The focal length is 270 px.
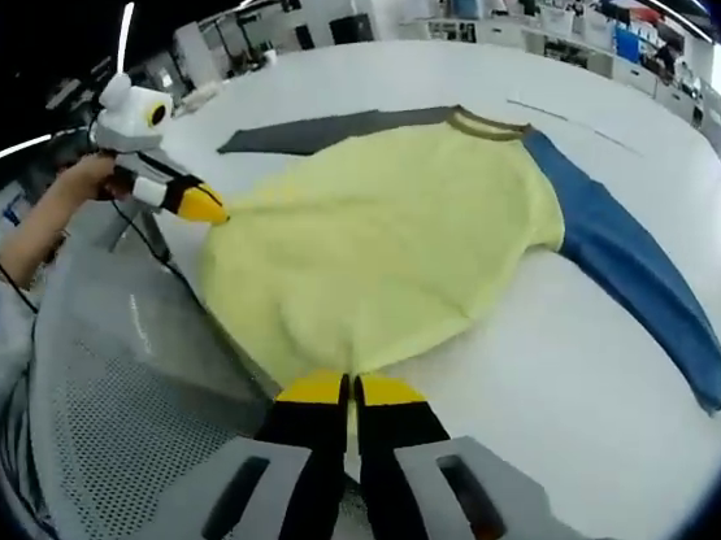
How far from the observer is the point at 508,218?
0.22 metres

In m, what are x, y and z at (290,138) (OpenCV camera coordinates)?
(-0.122, -0.230, 0.431)

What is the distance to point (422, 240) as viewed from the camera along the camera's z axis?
23.2 cm

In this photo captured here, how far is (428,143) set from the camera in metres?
0.33

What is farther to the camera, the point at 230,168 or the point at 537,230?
the point at 230,168

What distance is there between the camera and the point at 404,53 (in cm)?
69.1

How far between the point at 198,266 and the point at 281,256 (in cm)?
14.9

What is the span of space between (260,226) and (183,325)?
0.14 meters

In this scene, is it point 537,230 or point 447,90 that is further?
point 447,90

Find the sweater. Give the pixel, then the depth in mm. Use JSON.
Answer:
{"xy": [383, 240], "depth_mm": 239}

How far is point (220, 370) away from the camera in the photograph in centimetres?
21.6

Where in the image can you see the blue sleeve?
[630,268]

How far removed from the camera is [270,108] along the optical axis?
0.59m

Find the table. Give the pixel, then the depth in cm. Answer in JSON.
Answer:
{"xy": [565, 383], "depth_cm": 14.6}

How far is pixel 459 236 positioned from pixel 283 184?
0.642 feet

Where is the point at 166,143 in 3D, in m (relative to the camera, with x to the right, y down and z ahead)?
(-0.704, -0.451, 0.740)

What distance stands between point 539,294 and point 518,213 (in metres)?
0.08

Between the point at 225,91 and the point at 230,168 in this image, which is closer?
the point at 230,168

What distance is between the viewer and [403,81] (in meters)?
0.51

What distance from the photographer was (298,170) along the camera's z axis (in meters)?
0.31
